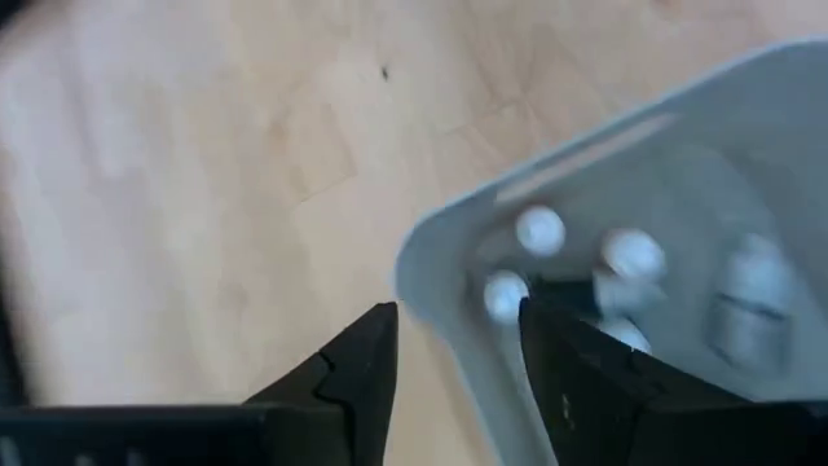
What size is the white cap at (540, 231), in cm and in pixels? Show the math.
Real size ≈ 2.0 cm
Edges: (540, 206), (540, 255)
Apparent size = 255 - 206 = 49 px
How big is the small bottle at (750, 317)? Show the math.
Real size ≈ 5.2 cm
Edges: (749, 370), (752, 234)
Apparent size = √((752 - 749)² + (370 - 234)²) = 136 px
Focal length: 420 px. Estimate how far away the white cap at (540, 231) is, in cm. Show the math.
Distance from the camera = focal length · real size / apparent size = 420 · 2.0 / 49 = 17.1 cm
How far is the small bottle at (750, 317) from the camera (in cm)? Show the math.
Distance from the camera = focal length · real size / apparent size = 420 · 5.2 / 136 = 16.1 cm
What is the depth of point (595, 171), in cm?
17.9
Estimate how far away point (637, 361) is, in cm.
7.0
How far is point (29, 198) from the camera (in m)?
0.30
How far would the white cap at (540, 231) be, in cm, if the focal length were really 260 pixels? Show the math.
Distance from the camera = focal length · real size / apparent size = 260 · 2.0 / 49 = 10.6 cm
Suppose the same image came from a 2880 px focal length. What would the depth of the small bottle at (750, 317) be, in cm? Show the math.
Distance from the camera = focal length · real size / apparent size = 2880 · 5.2 / 136 = 110.1 cm
